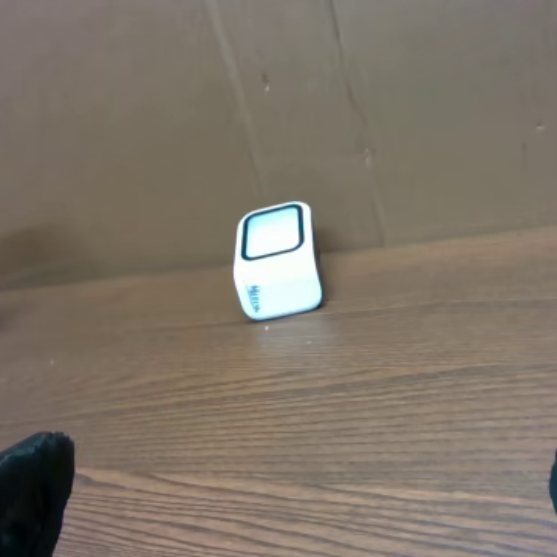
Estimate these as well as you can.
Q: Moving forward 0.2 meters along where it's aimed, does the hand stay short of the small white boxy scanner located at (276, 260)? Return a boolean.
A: true
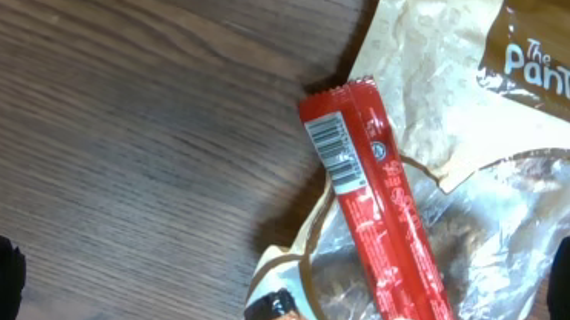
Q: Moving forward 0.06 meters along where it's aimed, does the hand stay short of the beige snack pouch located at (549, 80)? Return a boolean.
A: true
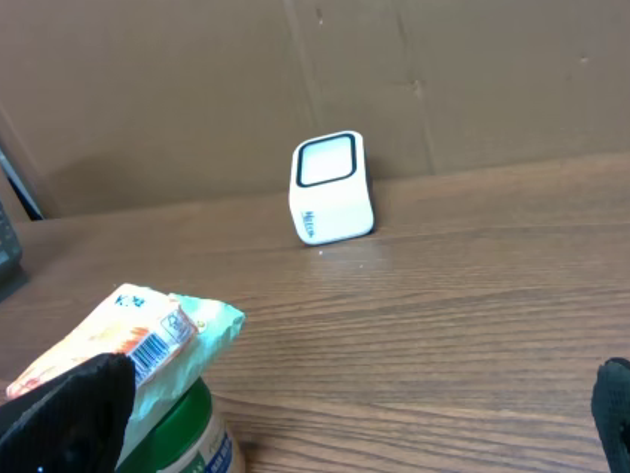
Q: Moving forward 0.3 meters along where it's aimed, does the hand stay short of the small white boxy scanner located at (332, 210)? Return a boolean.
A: true
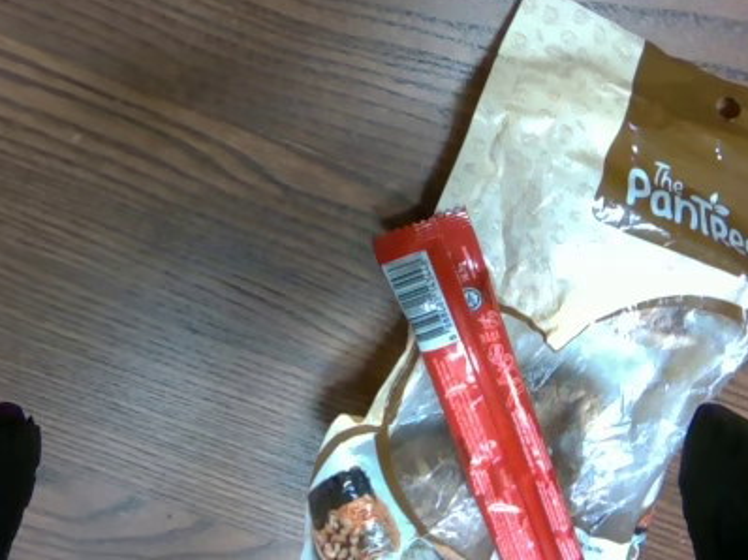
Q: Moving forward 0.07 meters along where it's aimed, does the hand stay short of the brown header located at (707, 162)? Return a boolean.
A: true
